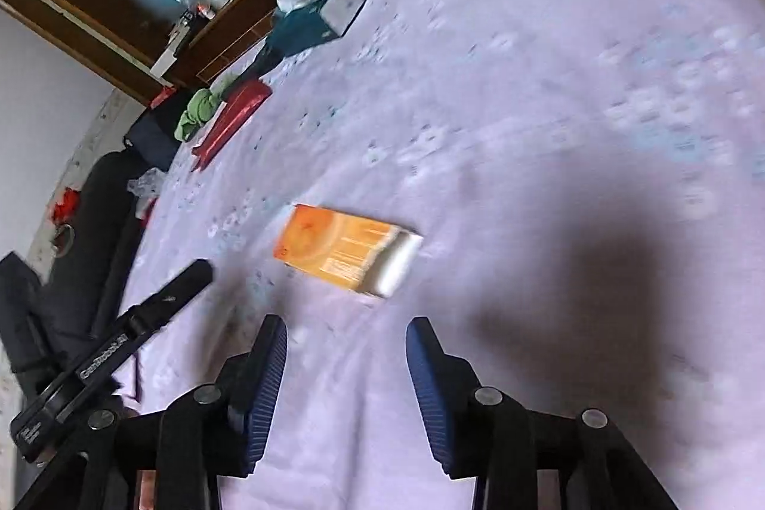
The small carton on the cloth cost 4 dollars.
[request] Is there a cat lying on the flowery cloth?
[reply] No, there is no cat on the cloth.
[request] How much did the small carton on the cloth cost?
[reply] The small carton cost 4 dollars.
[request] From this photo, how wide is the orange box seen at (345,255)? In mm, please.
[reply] 44 millimetres
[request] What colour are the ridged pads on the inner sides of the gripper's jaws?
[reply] The ridged pads are blue.
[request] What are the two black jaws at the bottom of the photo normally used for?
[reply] They are used for gripping and picking things up.
